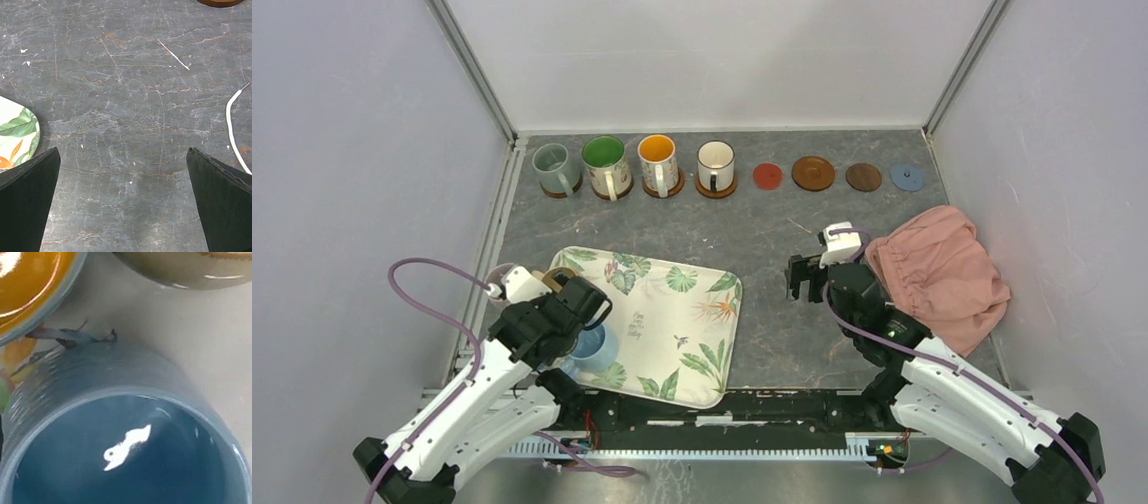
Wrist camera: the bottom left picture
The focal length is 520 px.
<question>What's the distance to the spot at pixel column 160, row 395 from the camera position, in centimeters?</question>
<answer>16.2 cm</answer>
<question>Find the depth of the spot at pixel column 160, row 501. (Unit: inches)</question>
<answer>9.3 in</answer>
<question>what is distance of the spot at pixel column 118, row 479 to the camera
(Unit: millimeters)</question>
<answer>241 mm</answer>
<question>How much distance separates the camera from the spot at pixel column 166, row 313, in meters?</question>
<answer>0.257 m</answer>
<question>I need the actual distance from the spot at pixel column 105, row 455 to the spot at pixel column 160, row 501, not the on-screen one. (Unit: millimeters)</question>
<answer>32 mm</answer>
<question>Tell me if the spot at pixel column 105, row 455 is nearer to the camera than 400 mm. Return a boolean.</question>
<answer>True</answer>
